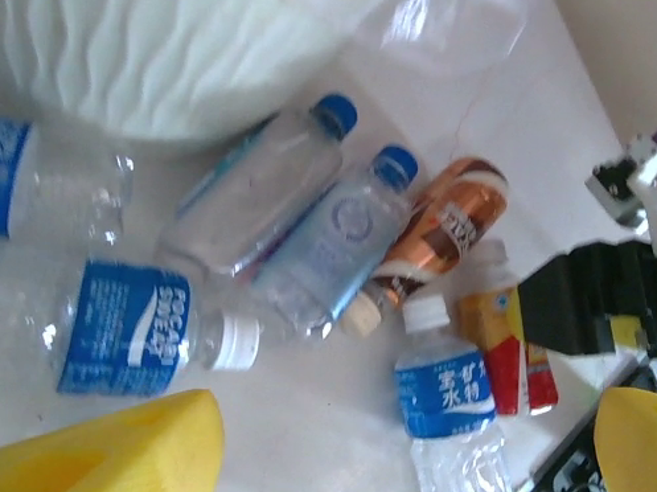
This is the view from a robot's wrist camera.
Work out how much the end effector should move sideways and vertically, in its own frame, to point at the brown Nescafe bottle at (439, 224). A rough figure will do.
2 cm right, then 9 cm down
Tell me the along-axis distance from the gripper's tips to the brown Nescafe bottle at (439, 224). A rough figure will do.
26 cm
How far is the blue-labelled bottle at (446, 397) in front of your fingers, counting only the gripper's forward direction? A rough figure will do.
18 cm
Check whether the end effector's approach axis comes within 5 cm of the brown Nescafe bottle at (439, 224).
no
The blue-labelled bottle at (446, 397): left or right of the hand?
right
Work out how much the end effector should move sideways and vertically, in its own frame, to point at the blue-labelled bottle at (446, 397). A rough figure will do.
3 cm right, then 17 cm down
